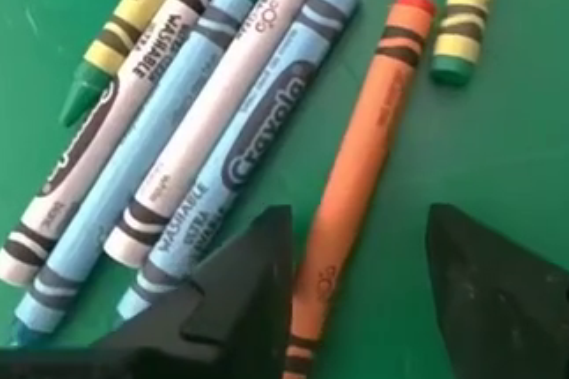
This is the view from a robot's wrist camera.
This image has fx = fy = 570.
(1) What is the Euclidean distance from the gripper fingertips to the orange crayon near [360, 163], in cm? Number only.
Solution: 1.3
